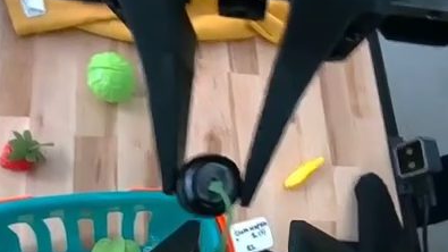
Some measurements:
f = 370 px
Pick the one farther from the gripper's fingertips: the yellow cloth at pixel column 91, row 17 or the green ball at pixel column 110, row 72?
yellow cloth

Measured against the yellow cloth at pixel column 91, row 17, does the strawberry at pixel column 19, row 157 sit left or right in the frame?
left

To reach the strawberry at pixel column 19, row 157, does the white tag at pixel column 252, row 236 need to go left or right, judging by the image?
left

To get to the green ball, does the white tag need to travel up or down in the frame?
up

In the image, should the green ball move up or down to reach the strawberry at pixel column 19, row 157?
down

